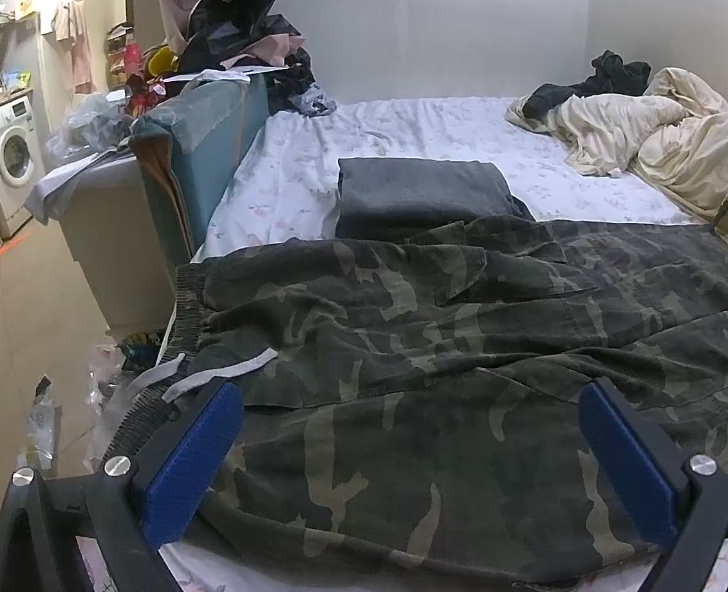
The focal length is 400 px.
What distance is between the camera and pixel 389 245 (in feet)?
1.743

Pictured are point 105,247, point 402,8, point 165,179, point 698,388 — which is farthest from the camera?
point 402,8

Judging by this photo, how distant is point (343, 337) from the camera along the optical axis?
405 millimetres

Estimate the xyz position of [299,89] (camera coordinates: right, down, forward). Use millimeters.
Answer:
(-247, -729, 1274)

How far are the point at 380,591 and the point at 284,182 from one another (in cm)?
68.9

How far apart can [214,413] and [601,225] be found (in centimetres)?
65.3

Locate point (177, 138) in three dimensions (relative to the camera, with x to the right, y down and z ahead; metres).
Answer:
(-0.253, -0.202, 0.457)

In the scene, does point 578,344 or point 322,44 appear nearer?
point 578,344

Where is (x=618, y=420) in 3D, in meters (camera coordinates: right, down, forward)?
(0.062, 0.033, 0.081)

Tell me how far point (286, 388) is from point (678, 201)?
851 millimetres

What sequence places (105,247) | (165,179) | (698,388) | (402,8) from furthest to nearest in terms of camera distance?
(402,8) > (105,247) > (165,179) > (698,388)

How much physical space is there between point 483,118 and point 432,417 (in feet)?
3.913

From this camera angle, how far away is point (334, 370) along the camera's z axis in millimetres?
360

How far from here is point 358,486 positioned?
0.271 m

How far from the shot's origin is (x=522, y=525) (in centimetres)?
23.4

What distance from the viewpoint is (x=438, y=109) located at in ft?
4.247

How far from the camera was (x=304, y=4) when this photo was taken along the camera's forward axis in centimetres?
128.4

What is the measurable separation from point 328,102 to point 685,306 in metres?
1.242

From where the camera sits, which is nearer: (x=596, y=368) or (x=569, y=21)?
(x=596, y=368)

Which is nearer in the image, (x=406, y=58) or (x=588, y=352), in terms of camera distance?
(x=588, y=352)

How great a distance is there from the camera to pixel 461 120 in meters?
1.191

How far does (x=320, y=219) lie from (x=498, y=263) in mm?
291

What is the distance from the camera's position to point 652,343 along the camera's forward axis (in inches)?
14.39
